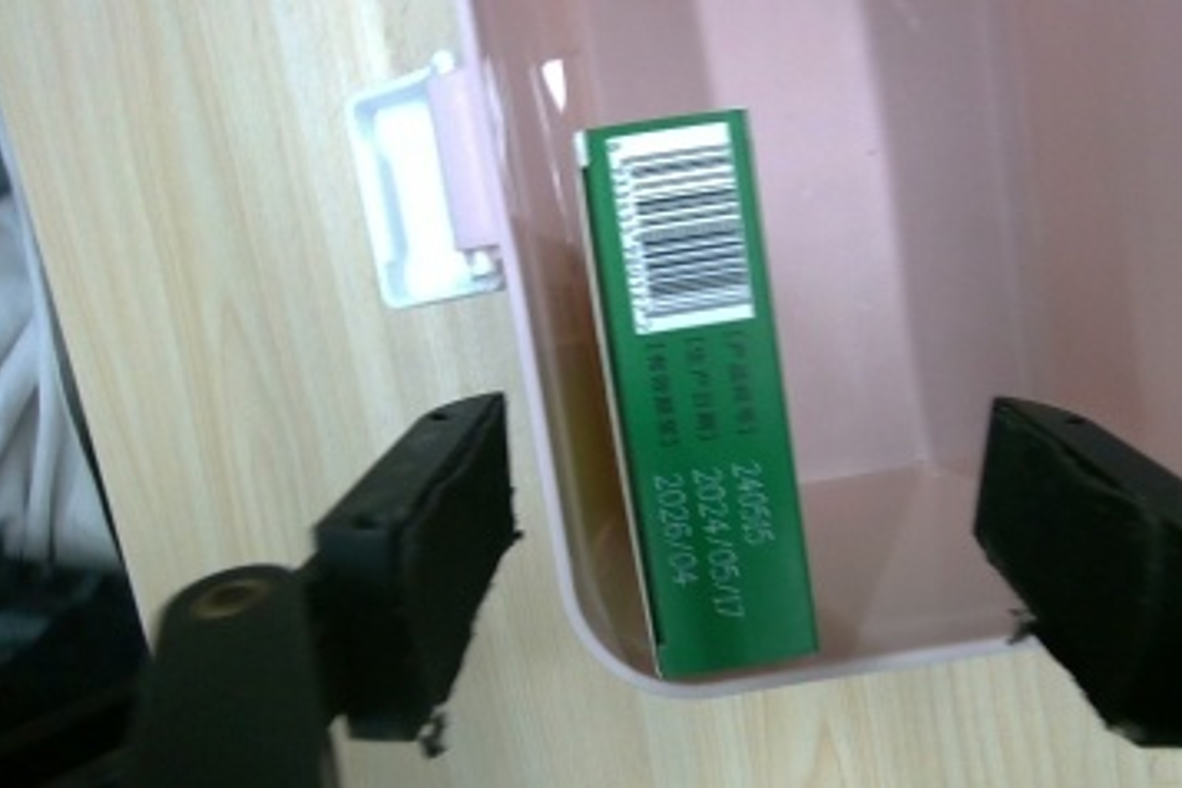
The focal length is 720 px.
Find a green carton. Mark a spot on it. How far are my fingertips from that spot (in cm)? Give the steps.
Where the fingertips would meet: at (737, 438), depth ≈ 11.2 cm
Green carton: at (700, 389), depth ≈ 12.0 cm
Ahead = object depth − fingertip depth = 12.0 − 11.2 = 0.8 cm
Right of the fingertips ≈ -0.6 cm
Down from the fingertips ≈ -0.8 cm
Distance = √(ahead² + right² + down²) = √(0.8² + (-0.6)² + (-0.8)²) = 1.3 cm
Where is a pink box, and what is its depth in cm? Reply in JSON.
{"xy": [1140, 249], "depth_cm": 19.7}
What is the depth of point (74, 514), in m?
0.335
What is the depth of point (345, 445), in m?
0.270
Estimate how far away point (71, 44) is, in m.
0.256
